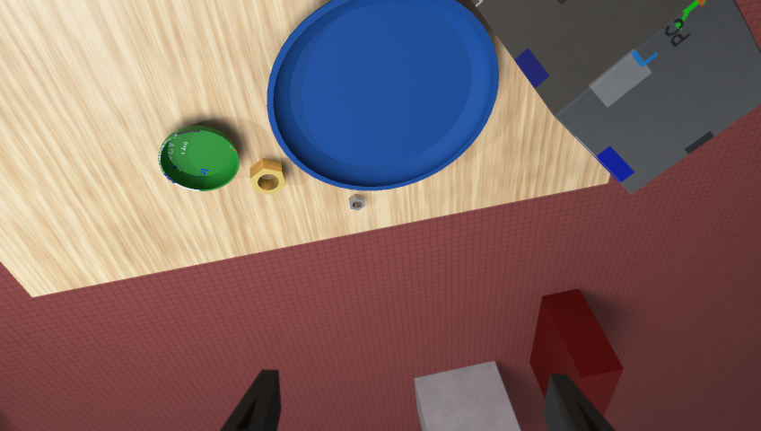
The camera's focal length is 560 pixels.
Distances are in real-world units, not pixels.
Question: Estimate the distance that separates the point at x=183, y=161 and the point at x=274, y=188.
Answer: ~7.2 centimeters.

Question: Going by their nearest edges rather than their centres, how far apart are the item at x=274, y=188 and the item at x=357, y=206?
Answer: ~6.2 centimeters.

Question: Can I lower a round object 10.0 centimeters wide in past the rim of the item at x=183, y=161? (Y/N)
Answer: N.

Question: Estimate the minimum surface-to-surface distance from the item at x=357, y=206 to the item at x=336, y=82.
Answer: ~1.9 centimeters.

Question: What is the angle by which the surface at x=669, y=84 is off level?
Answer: ~0 degrees.

